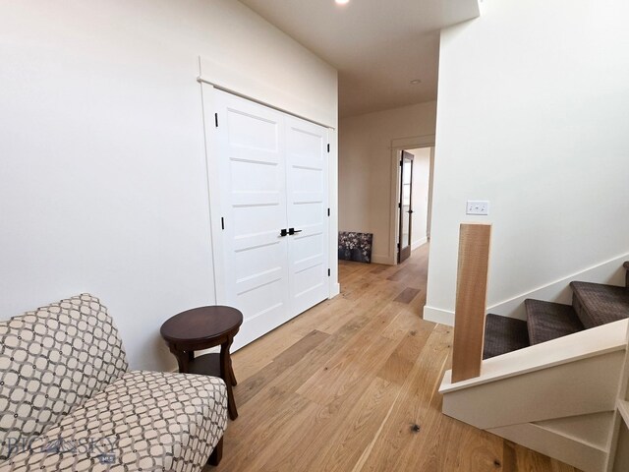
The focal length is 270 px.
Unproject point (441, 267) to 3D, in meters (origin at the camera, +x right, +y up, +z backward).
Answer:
(1.24, -0.31, -2.65)

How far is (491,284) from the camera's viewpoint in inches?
96.5

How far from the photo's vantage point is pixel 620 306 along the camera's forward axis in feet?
5.46

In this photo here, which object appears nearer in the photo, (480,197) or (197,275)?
(197,275)

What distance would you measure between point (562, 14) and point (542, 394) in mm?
2565

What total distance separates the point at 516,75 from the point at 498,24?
1.42 ft

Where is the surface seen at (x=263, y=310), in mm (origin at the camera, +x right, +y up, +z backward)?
(-461, -676, -2482)

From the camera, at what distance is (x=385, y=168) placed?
4840 mm

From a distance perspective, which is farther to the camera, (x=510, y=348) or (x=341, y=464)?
(x=510, y=348)

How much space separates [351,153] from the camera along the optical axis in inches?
204

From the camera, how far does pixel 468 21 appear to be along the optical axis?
2279 millimetres

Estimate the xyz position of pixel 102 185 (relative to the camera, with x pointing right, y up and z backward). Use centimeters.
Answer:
(-112, 27, -144)

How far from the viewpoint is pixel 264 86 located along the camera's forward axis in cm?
227

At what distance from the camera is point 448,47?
2381mm

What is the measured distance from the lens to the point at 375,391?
1774 mm

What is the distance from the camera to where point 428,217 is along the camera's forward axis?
7.96 metres

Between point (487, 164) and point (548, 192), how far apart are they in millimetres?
484

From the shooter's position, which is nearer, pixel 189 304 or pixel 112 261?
pixel 112 261

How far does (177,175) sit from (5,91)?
30.6 inches

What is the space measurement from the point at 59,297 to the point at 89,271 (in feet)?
0.54

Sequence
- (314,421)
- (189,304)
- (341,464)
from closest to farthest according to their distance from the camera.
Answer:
(341,464), (314,421), (189,304)

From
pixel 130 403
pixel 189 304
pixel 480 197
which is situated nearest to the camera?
pixel 130 403

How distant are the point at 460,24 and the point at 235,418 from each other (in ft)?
11.1
